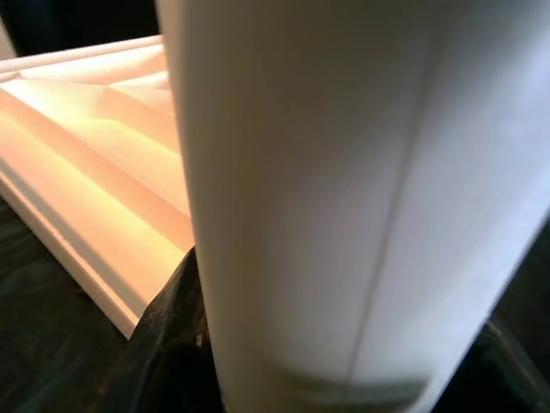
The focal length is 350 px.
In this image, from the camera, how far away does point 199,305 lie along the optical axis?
0.211ft

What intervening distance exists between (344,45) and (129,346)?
0.192ft

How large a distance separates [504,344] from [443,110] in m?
0.043

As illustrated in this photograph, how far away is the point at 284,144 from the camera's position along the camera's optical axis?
0.047 meters

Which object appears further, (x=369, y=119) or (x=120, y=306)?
(x=120, y=306)

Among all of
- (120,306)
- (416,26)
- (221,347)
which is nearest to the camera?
(416,26)

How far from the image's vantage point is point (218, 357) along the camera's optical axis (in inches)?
2.52

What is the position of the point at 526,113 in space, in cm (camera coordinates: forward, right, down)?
(4.6, 3.4, -1.2)

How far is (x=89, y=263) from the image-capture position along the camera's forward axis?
15.5cm

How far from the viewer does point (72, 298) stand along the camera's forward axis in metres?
0.151

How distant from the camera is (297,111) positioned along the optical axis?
4.5cm

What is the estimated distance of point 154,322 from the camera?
6.2cm

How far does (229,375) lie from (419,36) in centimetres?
6.2

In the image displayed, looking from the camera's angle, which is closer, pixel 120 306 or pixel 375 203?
pixel 375 203

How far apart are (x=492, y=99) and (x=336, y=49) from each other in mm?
21

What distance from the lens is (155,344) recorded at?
0.058 meters

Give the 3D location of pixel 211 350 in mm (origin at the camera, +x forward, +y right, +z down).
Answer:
(63, -12, 27)

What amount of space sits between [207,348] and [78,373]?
0.097 metres

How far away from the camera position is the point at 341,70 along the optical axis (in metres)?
0.042

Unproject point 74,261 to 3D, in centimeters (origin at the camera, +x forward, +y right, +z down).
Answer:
(15.6, -9.1, 2.7)

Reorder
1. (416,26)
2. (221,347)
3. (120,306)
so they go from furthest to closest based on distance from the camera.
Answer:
(120,306) → (221,347) → (416,26)
